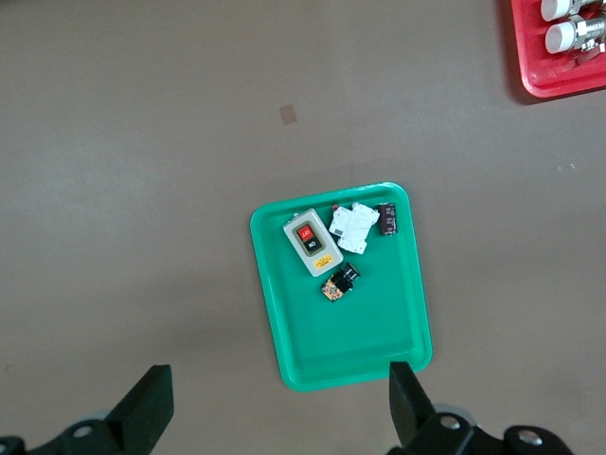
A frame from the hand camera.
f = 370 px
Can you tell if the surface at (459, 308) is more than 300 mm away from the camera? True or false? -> True
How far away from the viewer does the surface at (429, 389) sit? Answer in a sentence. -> I'd say 662 mm.
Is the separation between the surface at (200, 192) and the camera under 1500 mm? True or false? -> True
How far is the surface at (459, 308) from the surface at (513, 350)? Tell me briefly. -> Around 127 mm.
